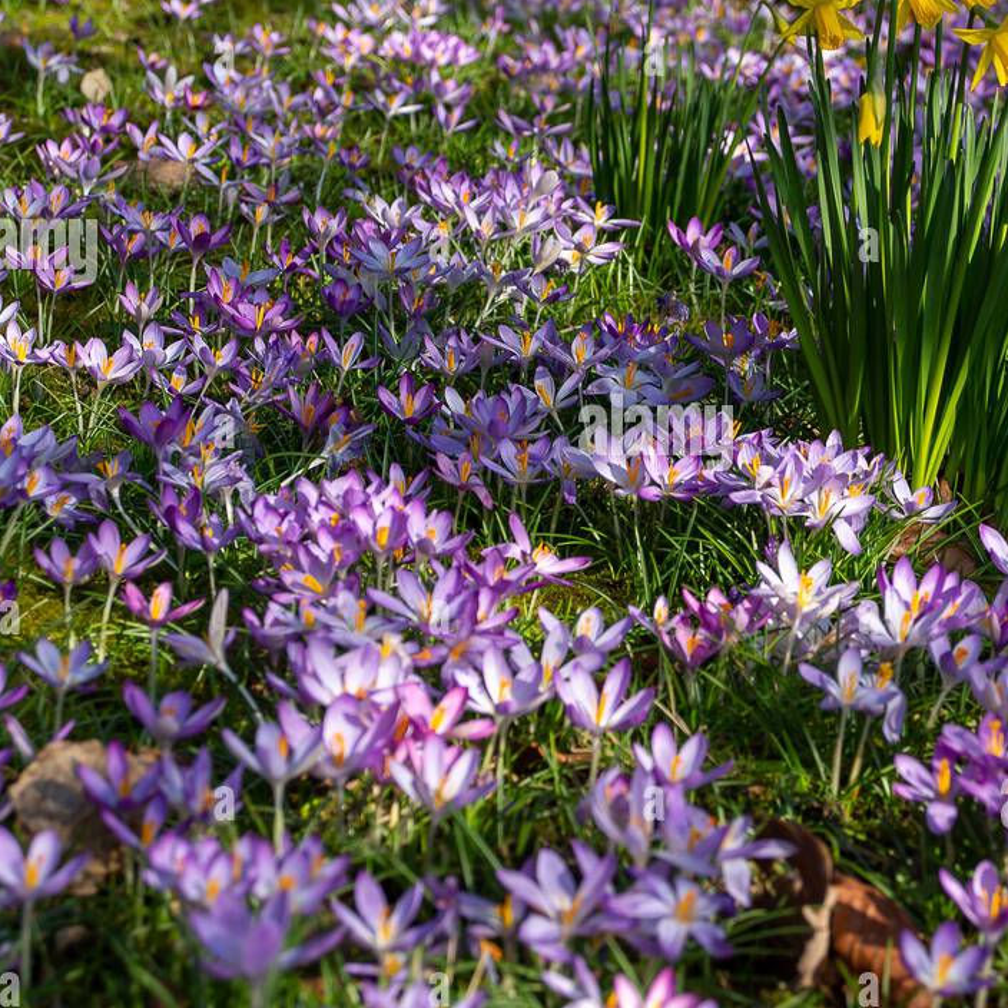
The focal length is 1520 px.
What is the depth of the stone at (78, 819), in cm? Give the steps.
Edges: (130, 757), (91, 893)
Actual size ≈ 16.7 cm
Size in the image = √((130 - 91)² + (893 - 757)²) = 141 px
Depth = focal length × actual size / size in the image = 1520 × 16.7 / 141 = 180.0 cm
